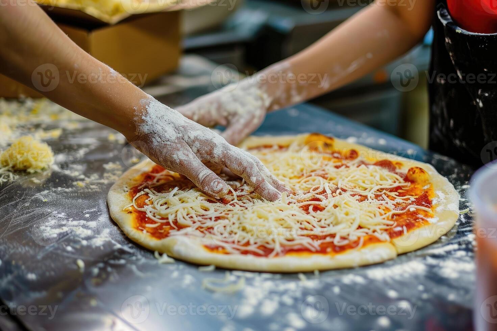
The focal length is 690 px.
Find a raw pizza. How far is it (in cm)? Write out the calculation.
Position in the image: (296, 223)
Edges: (113, 215), (455, 201)
Apparent size = sqrt((455 - 113)^2 + (215 - 201)^2) = 342 px
True size: about 35.0 cm
Depth = focal length * true size / apparent size = 690 * 35.0 / 342 = 70.6 cm
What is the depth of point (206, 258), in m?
0.639
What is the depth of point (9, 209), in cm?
73.7
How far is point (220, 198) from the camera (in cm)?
72.8
